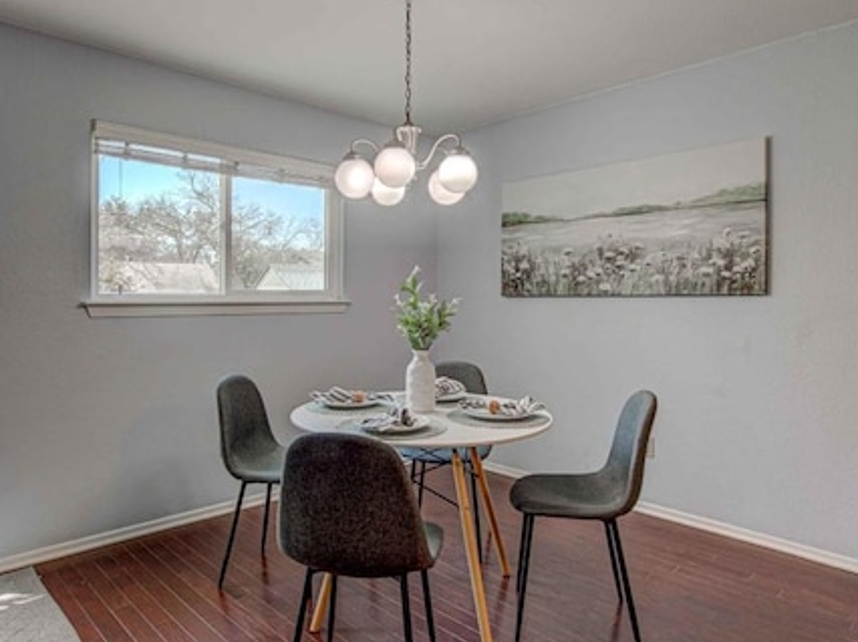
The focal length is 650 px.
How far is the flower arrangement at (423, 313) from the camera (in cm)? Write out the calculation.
Edge pixels: (456, 297), (414, 350)
Actual span ~ 26.9 cm
Span in the image = sqrt((456 - 414)**2 + (350 - 297)**2) = 68 px
Depth = focal length * actual span / span in the image = 650 * 26.9 / 68 = 257.1 cm
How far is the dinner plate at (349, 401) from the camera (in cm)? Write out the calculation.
Edge pixels: (314, 401), (382, 403)
Actual span ~ 28.5 cm
Span in the image = sqrt((382 - 314)**2 + (403 - 401)**2) = 68 px
Depth = focal length * actual span / span in the image = 650 * 28.5 / 68 = 272.4 cm
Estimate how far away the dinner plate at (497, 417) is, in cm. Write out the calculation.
Edge pixels: (460, 413), (544, 414)
Actual span ~ 31.5 cm
Span in the image = sqrt((544 - 460)**2 + (414 - 413)**2) = 84 px
Depth = focal length * actual span / span in the image = 650 * 31.5 / 84 = 243.8 cm
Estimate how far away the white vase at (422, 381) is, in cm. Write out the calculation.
Edge pixels: (422, 350), (420, 413)
Actual span ~ 26.1 cm
Span in the image = sqrt((422 - 420)**2 + (413 - 350)**2) = 63 px
Depth = focal length * actual span / span in the image = 650 * 26.1 / 63 = 269.3 cm
